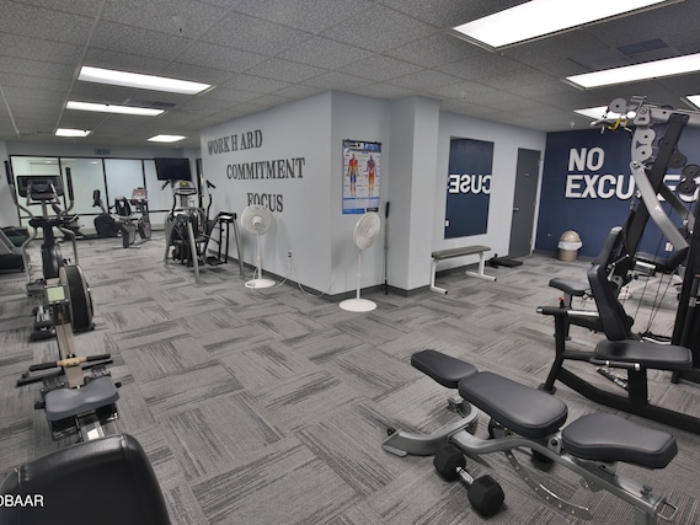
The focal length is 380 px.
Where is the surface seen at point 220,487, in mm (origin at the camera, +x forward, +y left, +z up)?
(1890, 647, -1123)

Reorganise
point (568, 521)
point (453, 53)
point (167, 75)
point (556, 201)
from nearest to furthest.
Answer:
point (568, 521)
point (453, 53)
point (167, 75)
point (556, 201)

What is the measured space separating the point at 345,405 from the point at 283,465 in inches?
25.7

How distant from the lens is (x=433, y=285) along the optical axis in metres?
5.34

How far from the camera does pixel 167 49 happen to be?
2959mm

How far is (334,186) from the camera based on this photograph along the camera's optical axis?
447 centimetres

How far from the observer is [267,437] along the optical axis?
7.44 ft

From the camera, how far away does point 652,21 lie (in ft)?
8.15

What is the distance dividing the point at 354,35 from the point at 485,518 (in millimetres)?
2961

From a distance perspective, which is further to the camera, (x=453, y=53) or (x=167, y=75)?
(x=167, y=75)

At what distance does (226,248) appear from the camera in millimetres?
6680

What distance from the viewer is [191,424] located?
7.75ft

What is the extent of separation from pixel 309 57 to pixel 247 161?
3.12 metres

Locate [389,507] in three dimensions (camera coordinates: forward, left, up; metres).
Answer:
(1.80, -0.18, -1.15)

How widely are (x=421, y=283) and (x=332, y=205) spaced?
5.33 feet

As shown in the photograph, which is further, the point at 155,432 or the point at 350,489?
the point at 155,432

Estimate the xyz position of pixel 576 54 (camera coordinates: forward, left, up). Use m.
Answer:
(3.07, -1.77, 1.64)

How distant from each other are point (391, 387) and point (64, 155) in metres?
10.7

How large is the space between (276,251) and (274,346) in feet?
7.81

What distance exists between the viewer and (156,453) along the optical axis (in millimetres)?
2106

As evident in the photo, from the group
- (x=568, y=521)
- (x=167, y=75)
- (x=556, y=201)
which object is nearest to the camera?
(x=568, y=521)

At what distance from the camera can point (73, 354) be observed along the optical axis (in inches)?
98.1

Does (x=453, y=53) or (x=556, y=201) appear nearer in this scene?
(x=453, y=53)
